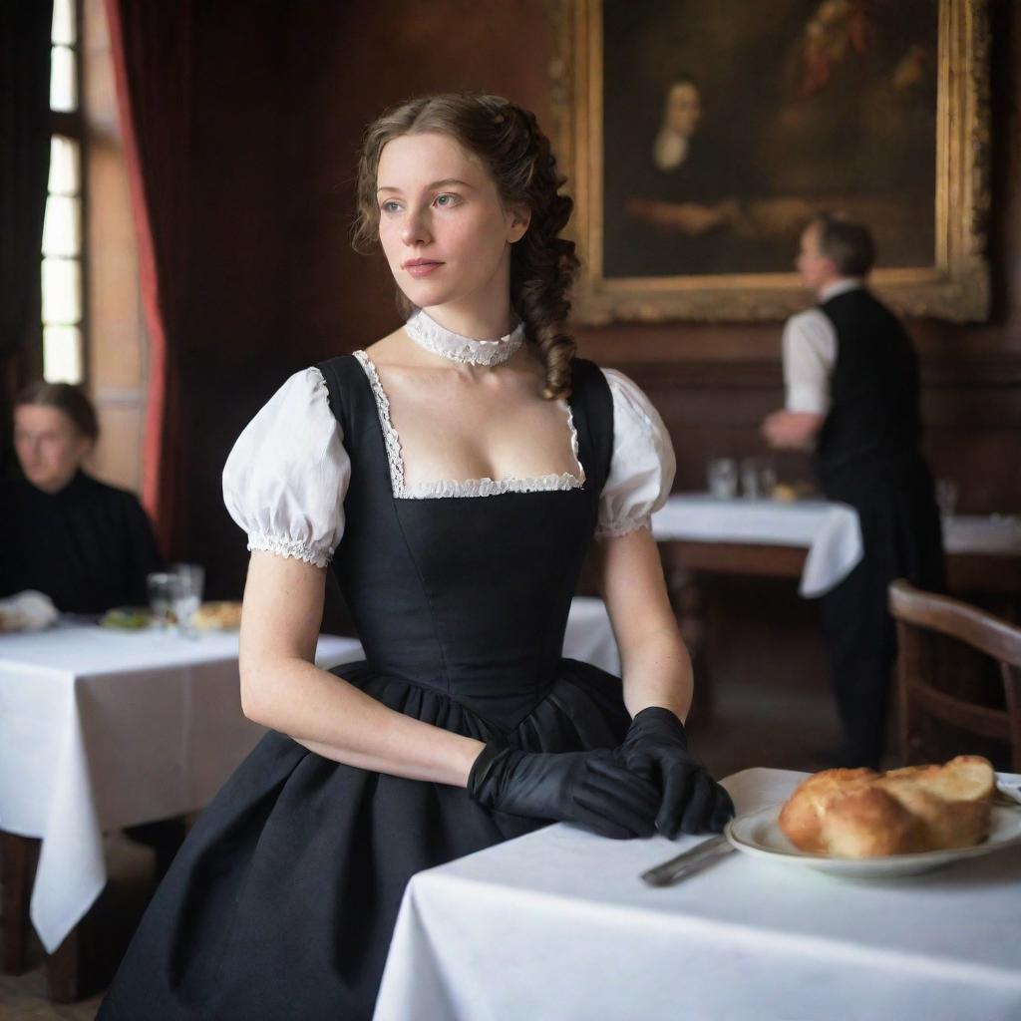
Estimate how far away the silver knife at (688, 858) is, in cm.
115.3
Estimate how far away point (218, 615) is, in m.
3.24
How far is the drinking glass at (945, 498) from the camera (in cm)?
494.1
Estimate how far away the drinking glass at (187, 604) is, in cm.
318.9
